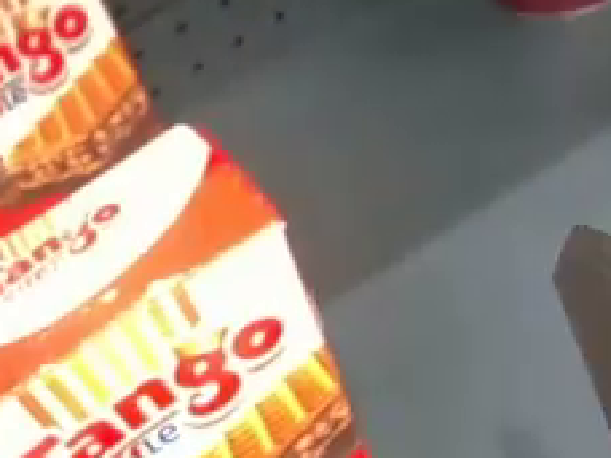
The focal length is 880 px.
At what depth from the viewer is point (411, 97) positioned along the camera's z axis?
424mm

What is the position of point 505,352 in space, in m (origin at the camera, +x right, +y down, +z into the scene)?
(0.069, 0.044, 0.326)

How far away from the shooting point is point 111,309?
0.19 m

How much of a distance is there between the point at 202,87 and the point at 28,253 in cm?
26.6

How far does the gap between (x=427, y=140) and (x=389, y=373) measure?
0.12 metres

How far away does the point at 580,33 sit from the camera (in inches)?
16.81

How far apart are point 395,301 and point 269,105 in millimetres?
139

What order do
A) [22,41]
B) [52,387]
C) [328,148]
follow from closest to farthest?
[52,387] < [22,41] < [328,148]

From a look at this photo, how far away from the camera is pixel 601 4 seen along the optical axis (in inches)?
17.15

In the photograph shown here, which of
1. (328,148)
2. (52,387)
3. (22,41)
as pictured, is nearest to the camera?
(52,387)

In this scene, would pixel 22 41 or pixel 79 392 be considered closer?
pixel 79 392

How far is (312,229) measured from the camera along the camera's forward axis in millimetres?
384

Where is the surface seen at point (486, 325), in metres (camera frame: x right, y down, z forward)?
(0.064, 0.036, 0.334)

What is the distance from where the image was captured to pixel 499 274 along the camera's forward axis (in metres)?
0.35

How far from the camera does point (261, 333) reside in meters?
0.22

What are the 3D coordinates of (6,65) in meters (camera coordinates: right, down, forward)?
(-0.116, -0.064, 0.336)

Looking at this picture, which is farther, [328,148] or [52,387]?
[328,148]

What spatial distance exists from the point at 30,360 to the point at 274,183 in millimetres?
234

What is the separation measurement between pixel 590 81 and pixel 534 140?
0.04m

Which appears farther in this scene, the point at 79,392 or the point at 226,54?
the point at 226,54

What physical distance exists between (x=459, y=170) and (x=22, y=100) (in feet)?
0.60

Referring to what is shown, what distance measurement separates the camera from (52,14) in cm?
33.8

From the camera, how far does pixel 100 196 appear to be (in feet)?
0.70
